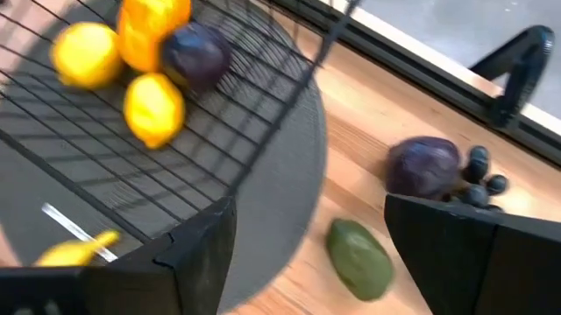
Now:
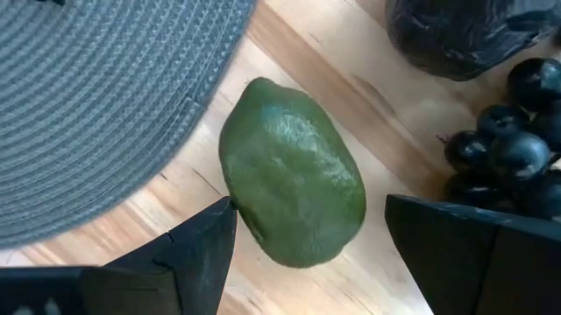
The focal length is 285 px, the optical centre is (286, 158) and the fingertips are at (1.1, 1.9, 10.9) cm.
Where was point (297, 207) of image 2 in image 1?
[365, 273]
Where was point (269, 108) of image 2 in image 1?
[345, 233]
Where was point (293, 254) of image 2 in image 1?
[367, 295]
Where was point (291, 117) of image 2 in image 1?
[355, 236]
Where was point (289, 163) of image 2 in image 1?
[358, 255]
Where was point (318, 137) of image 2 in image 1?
[369, 243]
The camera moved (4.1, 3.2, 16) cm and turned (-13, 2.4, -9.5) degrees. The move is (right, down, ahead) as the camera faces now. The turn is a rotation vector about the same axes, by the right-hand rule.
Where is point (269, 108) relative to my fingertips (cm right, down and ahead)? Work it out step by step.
Match in image 1: (345, 233)
Lens distortion: small
Corrected for the turn = (345, 233) rotated by (13, -2.4, 9.5) degrees = (323, 174)
Disparity in y = 174 - 108 = 66 px
Pixels from centre = 174 - 158 = 16 px
Depth = (focal length × move down - pixels from centre × move ahead) / disparity = (285 × 3.2 - 16 × 16) / 66 = (912 - 256) / 66 = 656 / 66 = 9.9 cm
Right of the camera = (x - centre x) × depth / focal length = (269 - 286) × 9.9 / 285 = -0.6 cm
Down from the camera = (y - centre y) × depth / focal length = (108 - 158) × 9.9 / 285 = -1.7 cm
From the fingertips = (right, down, depth) - fingertips = (-0.6, -1.7, 9.9) - (1.1, 1.9, 10.9) = (-1.7, -3.6, -1.0) cm
Between the fingers? no
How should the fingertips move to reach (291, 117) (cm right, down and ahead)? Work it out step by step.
Match in image 1: (355, 236)
Lens distortion: small
Corrected for the turn = (355, 236) rotated by (13, -2.4, 9.5) degrees = (332, 178)
Disparity in y = 178 - 117 = 61 px
Pixels from centre = 178 - 158 = 20 px
Depth = (focal length × move down - pixels from centre × move ahead) / disparity = (285 × 3.2 - 20 × 16) / 61 = (912 - 320) / 61 = 592 / 61 = 9.7 cm
Right of the camera = (x - centre x) × depth / focal length = (291 - 286) × 9.7 / 285 = 0.2 cm
Down from the camera = (y - centre y) × depth / focal length = (117 - 158) × 9.7 / 285 = -1.4 cm
From the fingertips = (right, down, depth) - fingertips = (0.2, -1.4, 9.7) - (1.1, 1.9, 10.9) = (-0.9, -3.3, -1.2) cm
Between the fingers? no
